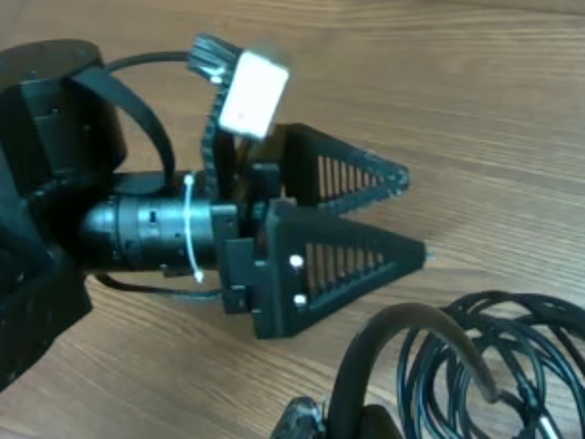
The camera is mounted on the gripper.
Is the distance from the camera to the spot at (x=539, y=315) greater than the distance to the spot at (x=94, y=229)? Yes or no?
yes
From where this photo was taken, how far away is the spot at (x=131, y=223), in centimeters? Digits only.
32.9
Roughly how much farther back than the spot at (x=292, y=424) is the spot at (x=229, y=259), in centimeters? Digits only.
22.3
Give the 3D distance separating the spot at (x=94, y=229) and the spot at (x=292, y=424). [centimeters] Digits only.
27.0
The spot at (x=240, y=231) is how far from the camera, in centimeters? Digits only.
30.9
